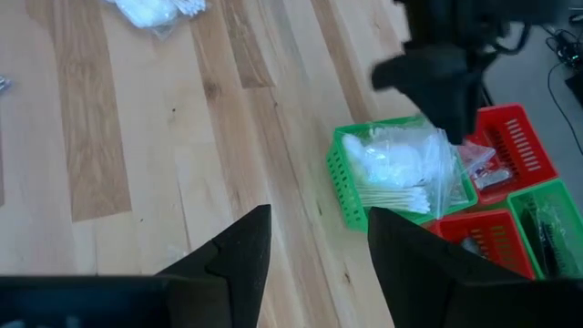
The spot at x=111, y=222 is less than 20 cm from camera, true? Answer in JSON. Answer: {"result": false}
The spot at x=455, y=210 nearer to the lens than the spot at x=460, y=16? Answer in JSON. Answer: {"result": false}
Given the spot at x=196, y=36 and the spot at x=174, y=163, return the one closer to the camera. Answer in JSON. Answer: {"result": "spot at x=174, y=163"}
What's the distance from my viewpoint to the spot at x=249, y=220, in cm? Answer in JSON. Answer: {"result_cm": 9.0}
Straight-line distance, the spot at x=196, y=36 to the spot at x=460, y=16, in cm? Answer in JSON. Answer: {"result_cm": 27.3}
